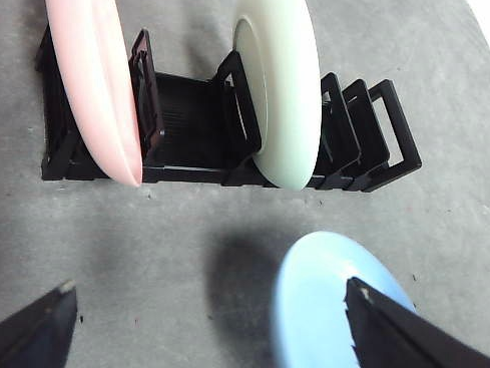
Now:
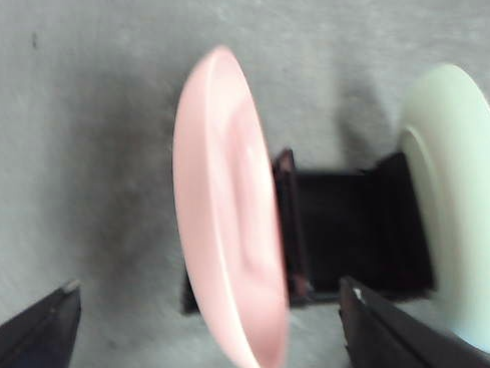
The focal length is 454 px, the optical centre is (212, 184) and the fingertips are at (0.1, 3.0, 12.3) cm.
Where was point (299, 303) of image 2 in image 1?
[152, 173]
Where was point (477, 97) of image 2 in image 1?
out of view
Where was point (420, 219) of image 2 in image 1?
[249, 97]
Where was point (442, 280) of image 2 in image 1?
[264, 131]
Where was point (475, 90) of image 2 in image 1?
out of view
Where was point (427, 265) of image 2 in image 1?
[254, 130]
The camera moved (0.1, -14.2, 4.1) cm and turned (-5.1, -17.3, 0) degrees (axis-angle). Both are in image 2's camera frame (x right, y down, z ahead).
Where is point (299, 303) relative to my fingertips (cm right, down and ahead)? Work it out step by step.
Same point in image 1: (152, 173)
Lens distortion: small
Corrected for the turn = (152, 173) rotated by (5.1, 17.3, 0) degrees = (290, 132)
Parallax in y = 132 - 303 = -171 px
Pixels from centre = 132 - 184 = -52 px
Depth = (focal length × move down - pixels from centre × move ahead) / parallax = (454 × (-14.2) - (-52) × 4.1) / (-171) = (-6446.8 - (-213.2)) / (-171) = -6233.6 / (-171) = 36.5 cm
Right of the camera = (x - centre x) × depth / focal length = (299 - 212) × 36.5 / 454 = 7.0 cm
Down from the camera = (y - centre y) × depth / focal length = (303 - 184) × 36.5 / 454 = 9.6 cm
Offset = (right, down, depth) - fingertips = (7.0, 9.6, 36.5) - (0.1, 3.0, 12.3) = (6.9, 6.6, 24.2) cm
Would the fingertips close on that exact spot? no
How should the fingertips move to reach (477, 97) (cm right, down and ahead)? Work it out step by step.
Same point in image 1: out of view, so can't triangulate
Depth by eye ≈ 25.9 cm
Right of the camera = (x - centre x) × depth / focal length = (477 - 212) × 25.9 / 454 = 15.1 cm
Down from the camera = (y - centre y) × depth / focal length = (97 - 184) × 25.9 / 454 = -5.0 cm
Offset = (right, down, depth) - fingertips = (15.1, -5.0, 25.9) - (0.1, 3.0, 12.3) = (15.0, -8.0, 13.6) cm
Would the fingertips close on that exact spot? no
